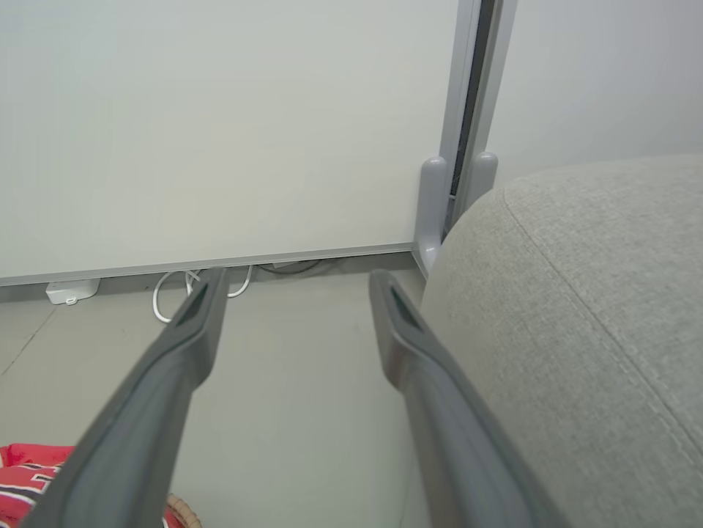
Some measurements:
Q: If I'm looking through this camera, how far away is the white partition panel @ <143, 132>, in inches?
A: About 19.2 in.
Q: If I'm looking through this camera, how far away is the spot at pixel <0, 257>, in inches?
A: About 22.4 in.
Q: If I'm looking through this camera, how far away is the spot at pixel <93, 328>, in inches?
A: About 23.8 in.
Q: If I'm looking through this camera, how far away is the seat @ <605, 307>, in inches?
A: About 7.5 in.
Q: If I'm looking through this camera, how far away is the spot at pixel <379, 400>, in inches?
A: About 20.4 in.
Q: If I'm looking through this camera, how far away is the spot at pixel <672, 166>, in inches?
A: About 11.2 in.
